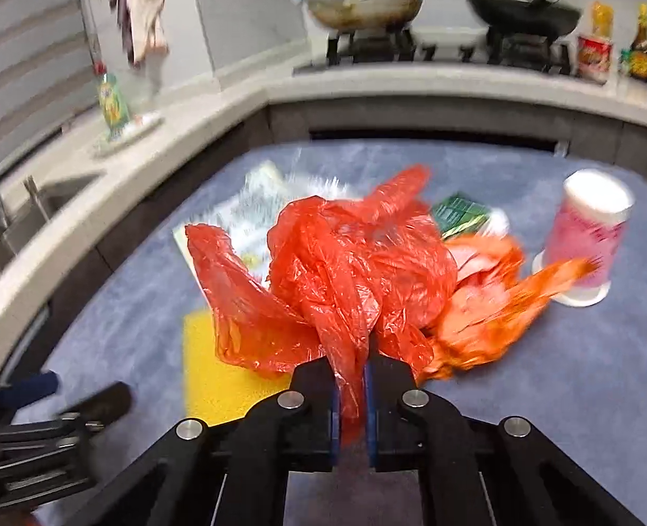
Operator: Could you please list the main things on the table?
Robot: Red plastic bag, orange plastic bag, yellow square, pink-and-white cup, white and green packaging
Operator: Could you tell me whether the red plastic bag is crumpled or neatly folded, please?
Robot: Crumpled
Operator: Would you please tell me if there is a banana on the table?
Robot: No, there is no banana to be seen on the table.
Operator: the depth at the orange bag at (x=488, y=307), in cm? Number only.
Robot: 17.0
